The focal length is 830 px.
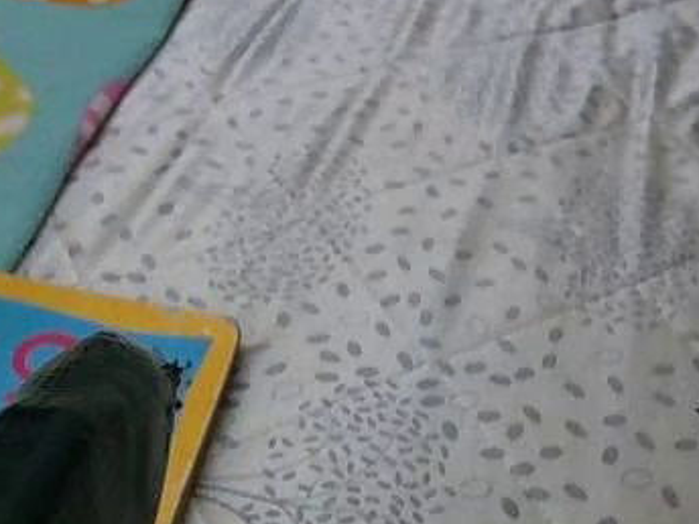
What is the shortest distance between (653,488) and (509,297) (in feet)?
0.310

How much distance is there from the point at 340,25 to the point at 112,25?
12.2 cm

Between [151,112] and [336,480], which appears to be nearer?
[336,480]

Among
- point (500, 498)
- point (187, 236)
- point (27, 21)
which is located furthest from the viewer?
point (27, 21)

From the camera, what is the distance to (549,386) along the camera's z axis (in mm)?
297

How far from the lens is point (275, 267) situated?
337mm

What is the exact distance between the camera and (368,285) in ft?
1.085

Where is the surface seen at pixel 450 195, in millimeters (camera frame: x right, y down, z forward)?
(45, -28, 373)

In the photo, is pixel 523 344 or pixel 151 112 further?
pixel 151 112

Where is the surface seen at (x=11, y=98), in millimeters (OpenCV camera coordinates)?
(-159, -76, 407)

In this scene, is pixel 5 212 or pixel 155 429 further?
pixel 5 212

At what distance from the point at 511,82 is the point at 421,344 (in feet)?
0.636

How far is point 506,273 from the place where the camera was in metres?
0.340

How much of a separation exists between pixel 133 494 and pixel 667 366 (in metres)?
0.263

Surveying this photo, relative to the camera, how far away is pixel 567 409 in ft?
0.951

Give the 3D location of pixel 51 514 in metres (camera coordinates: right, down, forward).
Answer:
(-0.023, 0.020, 0.065)

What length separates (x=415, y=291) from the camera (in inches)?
12.97

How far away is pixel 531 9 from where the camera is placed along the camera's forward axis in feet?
1.662

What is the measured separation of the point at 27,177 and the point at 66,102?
0.184ft

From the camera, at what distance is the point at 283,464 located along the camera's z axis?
10.61 inches

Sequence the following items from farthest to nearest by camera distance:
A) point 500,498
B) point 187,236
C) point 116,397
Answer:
point 187,236
point 500,498
point 116,397

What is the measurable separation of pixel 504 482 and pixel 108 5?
0.347 metres

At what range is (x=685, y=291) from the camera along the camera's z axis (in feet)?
1.105
